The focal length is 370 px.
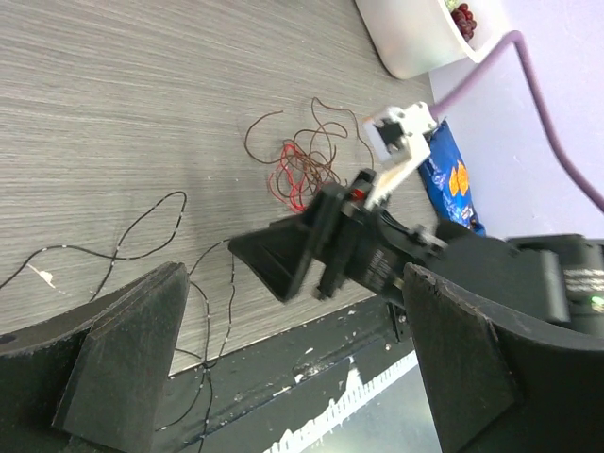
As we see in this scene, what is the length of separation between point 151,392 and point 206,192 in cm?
27.4

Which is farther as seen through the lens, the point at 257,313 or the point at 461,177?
the point at 461,177

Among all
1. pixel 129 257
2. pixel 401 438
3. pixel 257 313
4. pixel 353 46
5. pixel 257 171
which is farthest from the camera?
pixel 353 46

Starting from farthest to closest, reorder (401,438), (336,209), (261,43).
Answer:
(401,438) → (261,43) → (336,209)

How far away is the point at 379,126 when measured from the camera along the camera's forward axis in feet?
0.821

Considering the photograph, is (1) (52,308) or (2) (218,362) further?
(2) (218,362)

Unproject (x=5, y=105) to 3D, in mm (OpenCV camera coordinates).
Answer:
(-213, -88, 262)

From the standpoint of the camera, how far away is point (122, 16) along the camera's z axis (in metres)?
0.336

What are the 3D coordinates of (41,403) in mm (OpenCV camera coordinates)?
(-47, 32, 66)

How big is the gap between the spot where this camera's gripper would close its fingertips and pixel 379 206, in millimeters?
140

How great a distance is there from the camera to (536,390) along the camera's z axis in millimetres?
67

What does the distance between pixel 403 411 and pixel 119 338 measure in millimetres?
546

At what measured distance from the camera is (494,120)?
81.2 centimetres

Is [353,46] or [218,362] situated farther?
[353,46]

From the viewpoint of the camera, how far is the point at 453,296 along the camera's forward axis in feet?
0.345

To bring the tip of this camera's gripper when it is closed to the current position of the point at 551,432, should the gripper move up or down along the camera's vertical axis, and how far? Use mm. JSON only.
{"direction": "down", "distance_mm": 18}

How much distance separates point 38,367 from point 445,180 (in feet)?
2.430

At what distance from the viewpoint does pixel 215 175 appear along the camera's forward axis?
15.01 inches

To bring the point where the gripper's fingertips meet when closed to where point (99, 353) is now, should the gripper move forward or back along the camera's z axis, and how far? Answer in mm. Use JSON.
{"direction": "back", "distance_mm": 65}

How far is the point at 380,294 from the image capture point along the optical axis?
278 mm

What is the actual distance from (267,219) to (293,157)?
97 millimetres

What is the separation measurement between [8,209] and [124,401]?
230 mm

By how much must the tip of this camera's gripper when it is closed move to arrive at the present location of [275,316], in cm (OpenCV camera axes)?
(-2.7, 7.8, 25.6)

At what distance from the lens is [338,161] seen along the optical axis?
0.536 meters

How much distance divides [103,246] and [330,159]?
0.324 metres

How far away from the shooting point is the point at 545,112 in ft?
2.440

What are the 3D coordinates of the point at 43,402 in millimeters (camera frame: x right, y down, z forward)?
(-47, 32, 67)
